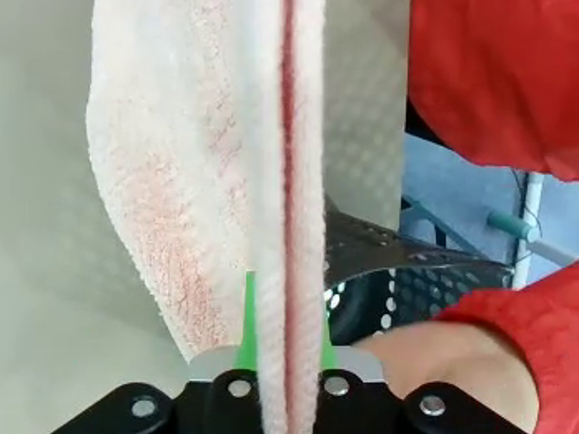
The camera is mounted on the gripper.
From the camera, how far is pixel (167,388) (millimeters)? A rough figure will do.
596 mm
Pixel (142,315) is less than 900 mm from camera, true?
yes
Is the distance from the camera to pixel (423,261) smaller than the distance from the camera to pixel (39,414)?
yes
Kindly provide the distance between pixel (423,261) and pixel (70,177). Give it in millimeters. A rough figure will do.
298 mm
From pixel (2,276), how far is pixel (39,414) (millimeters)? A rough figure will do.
156 mm
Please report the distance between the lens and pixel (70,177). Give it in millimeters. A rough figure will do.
491 mm
